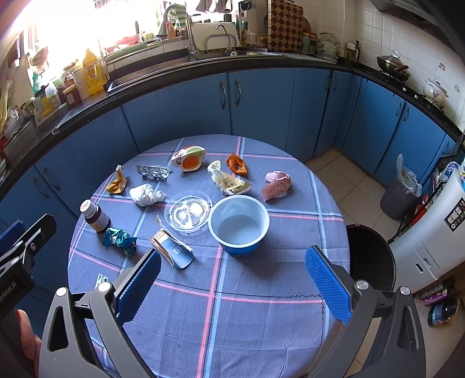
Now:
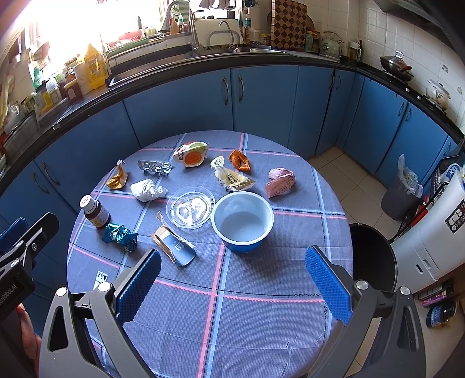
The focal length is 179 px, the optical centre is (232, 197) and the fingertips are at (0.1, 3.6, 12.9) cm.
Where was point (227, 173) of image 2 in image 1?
[224, 177]
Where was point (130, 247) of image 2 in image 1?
[130, 251]
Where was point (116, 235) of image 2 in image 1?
[116, 239]
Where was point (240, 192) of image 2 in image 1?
[236, 196]
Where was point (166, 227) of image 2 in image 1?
[165, 231]
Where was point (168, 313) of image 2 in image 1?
[168, 315]
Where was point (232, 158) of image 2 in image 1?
[229, 162]
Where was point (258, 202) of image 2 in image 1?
[254, 205]
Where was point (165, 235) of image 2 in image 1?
[163, 238]
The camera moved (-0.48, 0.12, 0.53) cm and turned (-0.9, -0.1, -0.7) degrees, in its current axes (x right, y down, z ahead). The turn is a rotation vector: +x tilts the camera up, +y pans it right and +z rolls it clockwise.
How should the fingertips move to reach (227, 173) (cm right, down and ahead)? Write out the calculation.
Match in image 1: (224, 177)
Lens distortion: small
Corrected for the turn = (224, 177) rotated by (0.9, 0.1, 0.7) degrees = (225, 174)
Parallax in x = 225 - 227 = -2 px, too small to triangulate
Depth: about 32.8 cm
Right of the camera: about -0.8 cm
Down from the camera: about -4.5 cm
From the fingertips = (right, down, depth) - fingertips = (-0.8, -4.5, 32.8) - (0.1, 3.6, 12.9) = (-0.9, -8.1, 19.9) cm
Between the fingers? no
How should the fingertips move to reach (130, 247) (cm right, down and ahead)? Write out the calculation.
Match in image 1: (130, 251)
Lens distortion: too large to triangulate
Depth: about 25.4 cm
Right of the camera: about -16.9 cm
Down from the camera: about 8.3 cm
From the fingertips = (right, down, depth) - fingertips = (-16.9, 8.3, 25.4) - (0.1, 3.6, 12.9) = (-17.0, 4.7, 12.5) cm
Between the fingers? no
